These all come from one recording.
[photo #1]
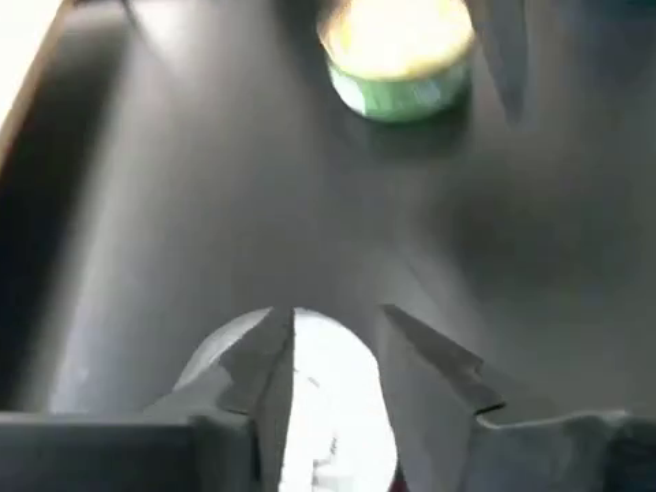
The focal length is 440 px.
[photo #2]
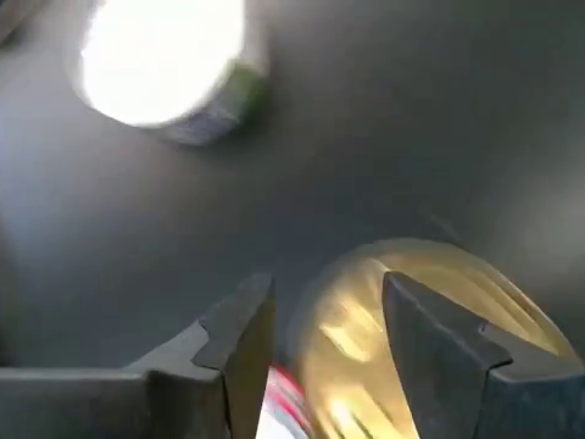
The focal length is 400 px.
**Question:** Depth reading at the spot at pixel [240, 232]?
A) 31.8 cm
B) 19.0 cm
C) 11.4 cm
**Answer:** B

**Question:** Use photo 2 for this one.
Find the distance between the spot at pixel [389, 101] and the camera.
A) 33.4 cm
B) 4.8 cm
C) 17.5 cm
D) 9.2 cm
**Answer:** C

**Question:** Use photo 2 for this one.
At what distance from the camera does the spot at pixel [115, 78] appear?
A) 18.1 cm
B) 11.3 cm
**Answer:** A

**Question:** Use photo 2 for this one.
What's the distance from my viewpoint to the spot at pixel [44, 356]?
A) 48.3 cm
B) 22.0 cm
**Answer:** B

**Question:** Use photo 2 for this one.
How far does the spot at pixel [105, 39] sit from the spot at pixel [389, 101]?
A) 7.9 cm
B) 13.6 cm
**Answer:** B

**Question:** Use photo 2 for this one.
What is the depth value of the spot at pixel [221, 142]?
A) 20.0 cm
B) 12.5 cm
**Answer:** A

